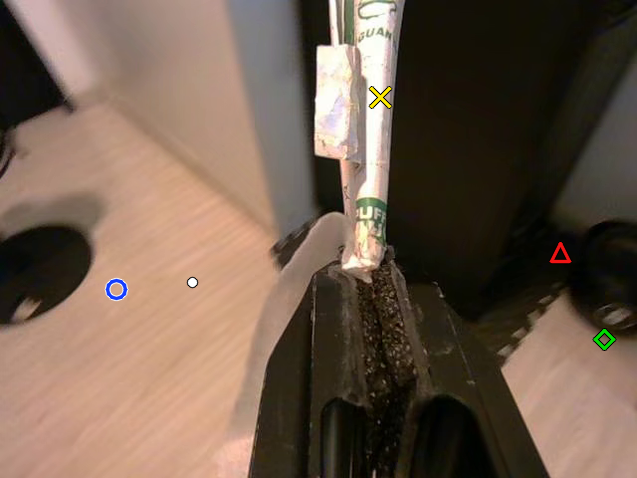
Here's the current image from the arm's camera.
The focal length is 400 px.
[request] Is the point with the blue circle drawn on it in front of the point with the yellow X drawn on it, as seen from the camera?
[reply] No.
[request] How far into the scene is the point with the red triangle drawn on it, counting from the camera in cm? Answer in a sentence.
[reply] From the lens, the point with the red triangle drawn on it is about 89.0 cm away.
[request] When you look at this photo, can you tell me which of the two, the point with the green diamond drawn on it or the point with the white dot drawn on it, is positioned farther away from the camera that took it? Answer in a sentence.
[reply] Of the point with the green diamond drawn on it and the point with the white dot drawn on it, the camera is farther from the point with the white dot drawn on it.
